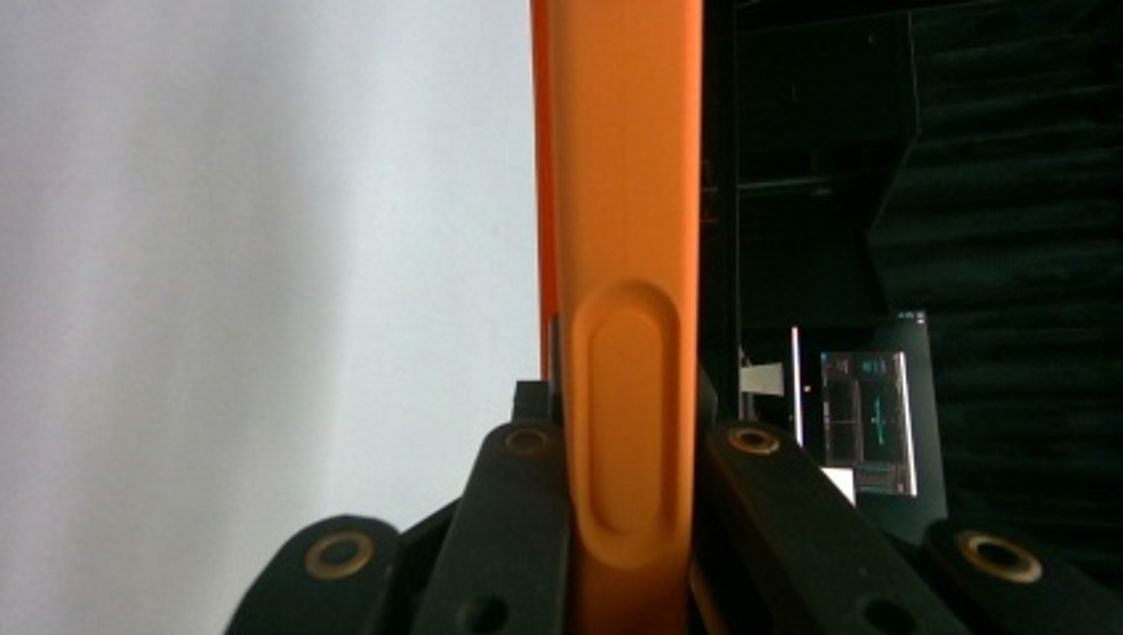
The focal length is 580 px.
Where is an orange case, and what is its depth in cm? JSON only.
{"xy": [626, 43], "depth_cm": 5.0}
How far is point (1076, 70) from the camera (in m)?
2.034
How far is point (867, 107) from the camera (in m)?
1.465
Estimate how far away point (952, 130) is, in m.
2.084
